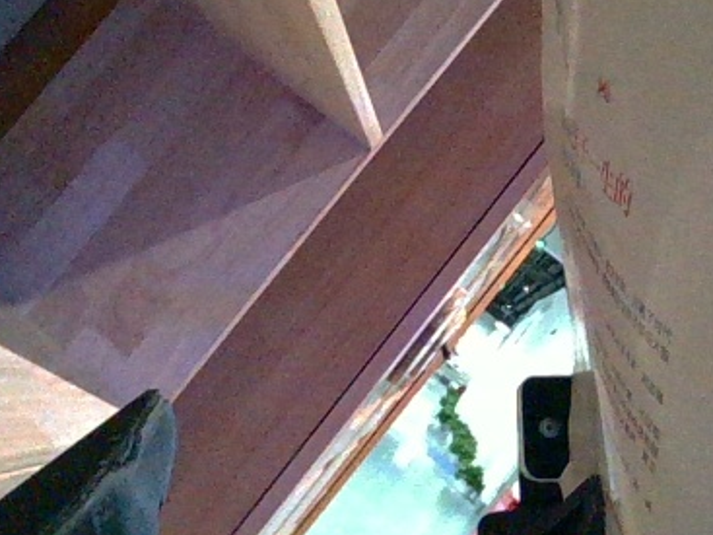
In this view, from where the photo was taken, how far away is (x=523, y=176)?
81.8cm

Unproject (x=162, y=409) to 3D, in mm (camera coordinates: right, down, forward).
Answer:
(-24, 17, 98)

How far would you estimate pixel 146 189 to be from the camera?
28.20 inches

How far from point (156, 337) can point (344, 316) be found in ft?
0.689

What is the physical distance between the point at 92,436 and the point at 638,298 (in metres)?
0.114

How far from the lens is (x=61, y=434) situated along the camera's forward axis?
55.1cm

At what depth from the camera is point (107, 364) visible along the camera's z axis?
0.709 metres

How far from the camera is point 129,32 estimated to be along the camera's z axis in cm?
72.4

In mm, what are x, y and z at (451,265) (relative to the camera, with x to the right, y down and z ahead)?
(102, -2, 826)

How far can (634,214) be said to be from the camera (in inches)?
6.25

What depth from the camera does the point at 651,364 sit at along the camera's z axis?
6.09 inches

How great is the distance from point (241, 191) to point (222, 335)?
0.130 m

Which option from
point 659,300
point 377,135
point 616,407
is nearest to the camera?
point 659,300

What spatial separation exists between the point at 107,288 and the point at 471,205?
0.374 meters

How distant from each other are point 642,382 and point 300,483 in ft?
2.355

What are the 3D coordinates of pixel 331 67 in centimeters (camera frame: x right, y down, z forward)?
(-1.6, -13.1, 51.1)

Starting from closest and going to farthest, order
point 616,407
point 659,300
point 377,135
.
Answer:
point 659,300
point 616,407
point 377,135

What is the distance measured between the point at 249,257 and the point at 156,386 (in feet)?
0.462

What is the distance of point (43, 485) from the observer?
0.081 m

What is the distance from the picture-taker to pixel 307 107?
0.701 meters

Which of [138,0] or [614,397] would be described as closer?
[614,397]

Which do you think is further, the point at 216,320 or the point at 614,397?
the point at 216,320

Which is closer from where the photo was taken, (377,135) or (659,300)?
(659,300)
